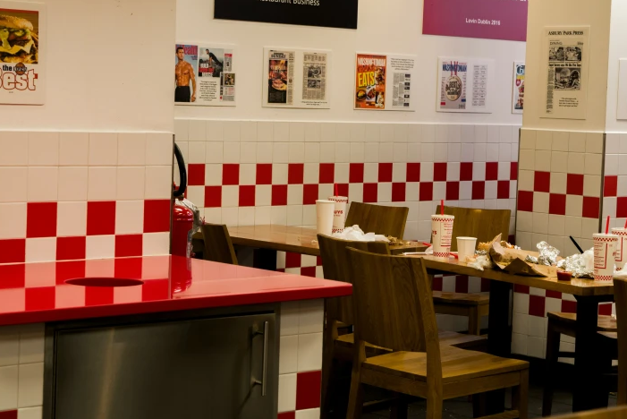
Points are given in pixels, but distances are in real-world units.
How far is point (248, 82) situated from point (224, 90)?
161mm

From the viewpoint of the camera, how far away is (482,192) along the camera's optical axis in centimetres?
680

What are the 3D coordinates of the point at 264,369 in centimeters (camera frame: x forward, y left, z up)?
(293, 14, -46)

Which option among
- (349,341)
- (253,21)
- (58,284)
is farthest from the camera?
(253,21)

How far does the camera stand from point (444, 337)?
4.60m

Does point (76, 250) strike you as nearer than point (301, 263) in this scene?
Yes

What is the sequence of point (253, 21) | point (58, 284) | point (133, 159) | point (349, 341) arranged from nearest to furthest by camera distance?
point (58, 284) < point (133, 159) < point (349, 341) < point (253, 21)

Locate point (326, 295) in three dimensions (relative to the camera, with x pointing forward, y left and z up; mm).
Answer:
(3072, -40, -259)

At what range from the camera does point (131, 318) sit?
2700 millimetres

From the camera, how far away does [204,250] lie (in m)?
4.97

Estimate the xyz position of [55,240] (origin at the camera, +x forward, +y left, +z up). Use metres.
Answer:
(3.33, 0.84, -0.10)

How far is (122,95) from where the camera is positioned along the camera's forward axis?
3.45 metres

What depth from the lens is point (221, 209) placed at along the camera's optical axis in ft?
18.5

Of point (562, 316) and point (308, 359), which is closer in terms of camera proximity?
point (308, 359)

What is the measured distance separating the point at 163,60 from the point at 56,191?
59 centimetres

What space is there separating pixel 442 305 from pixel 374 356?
1394 mm

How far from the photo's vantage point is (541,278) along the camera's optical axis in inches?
157

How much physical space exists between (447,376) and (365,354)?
1.48ft

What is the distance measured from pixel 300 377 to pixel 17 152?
1136 millimetres

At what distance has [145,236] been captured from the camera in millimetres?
3536

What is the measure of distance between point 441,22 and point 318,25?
95cm

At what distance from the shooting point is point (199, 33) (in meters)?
5.49
